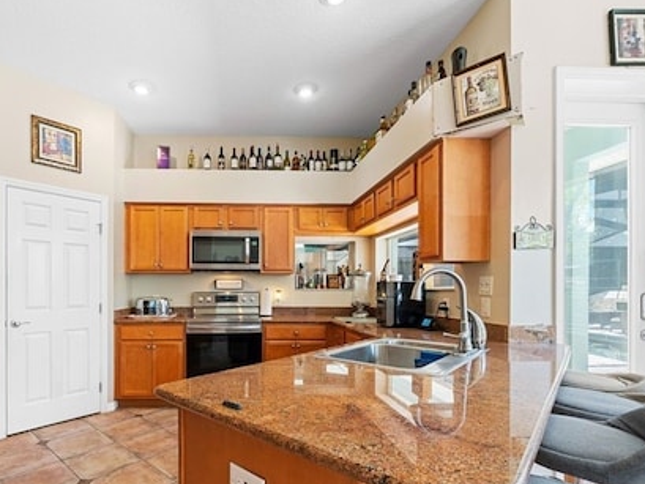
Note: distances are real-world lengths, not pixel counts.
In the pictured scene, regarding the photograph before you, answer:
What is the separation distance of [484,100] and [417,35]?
85 centimetres

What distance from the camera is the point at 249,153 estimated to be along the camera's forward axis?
4.37 metres

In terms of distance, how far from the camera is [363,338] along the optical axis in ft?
8.98

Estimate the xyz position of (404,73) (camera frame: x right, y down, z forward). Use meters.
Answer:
(0.60, -1.32, 3.24)

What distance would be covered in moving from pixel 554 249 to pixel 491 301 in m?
0.41

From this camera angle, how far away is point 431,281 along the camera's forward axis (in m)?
3.09

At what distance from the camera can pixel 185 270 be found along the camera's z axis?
373 centimetres

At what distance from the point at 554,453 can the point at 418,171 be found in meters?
1.84

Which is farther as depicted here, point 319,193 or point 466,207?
point 319,193

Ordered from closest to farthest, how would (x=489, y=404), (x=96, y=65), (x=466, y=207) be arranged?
(x=489, y=404), (x=466, y=207), (x=96, y=65)

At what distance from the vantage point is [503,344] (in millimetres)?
2073

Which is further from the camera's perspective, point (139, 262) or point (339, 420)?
point (139, 262)

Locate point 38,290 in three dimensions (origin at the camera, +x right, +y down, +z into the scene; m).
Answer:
(-2.36, 0.40, 2.70)

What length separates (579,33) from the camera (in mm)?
2356

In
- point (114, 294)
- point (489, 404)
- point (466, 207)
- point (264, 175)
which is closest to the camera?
point (489, 404)

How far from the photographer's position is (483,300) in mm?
2364

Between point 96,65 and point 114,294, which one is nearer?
point 96,65

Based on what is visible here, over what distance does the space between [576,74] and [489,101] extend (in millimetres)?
515

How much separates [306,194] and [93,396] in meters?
2.89

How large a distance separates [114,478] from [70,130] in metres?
2.81

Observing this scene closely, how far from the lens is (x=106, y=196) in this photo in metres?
3.27

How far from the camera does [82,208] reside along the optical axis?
3.07m

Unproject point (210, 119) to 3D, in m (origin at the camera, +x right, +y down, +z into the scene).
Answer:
(-1.20, -1.26, 3.84)
